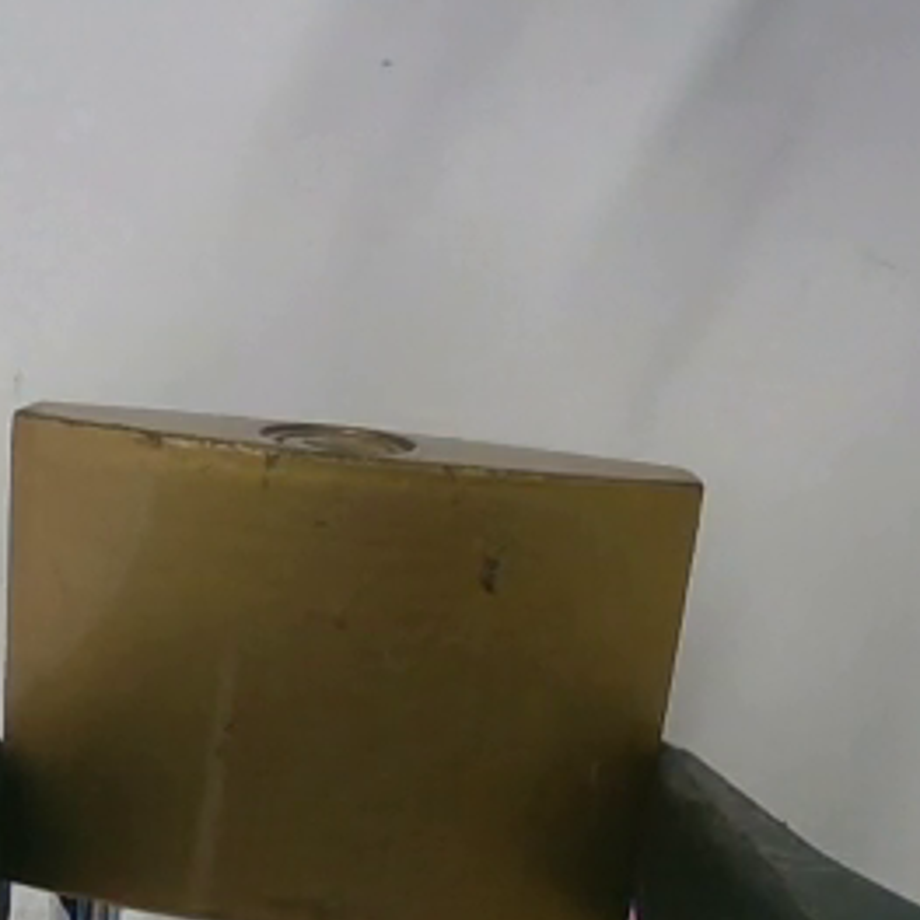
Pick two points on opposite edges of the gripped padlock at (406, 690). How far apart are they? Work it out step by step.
Actual span ≈ 6.5 cm
Edges: (8, 642), (661, 722)
Apparent span = √((661 − 8)² + (722 − 642)²) = 658 px
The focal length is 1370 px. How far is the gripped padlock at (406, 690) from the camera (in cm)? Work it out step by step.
Depth = focal length × actual span ÷ apparent span = 1370 × 6.5 ÷ 658 = 13.5 cm
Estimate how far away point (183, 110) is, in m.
0.25
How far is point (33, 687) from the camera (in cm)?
13.6
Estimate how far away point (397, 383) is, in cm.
23.5
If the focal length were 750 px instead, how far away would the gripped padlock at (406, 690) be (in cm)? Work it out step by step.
Depth = focal length × actual span ÷ apparent span = 750 × 6.5 ÷ 658 = 7.4 cm
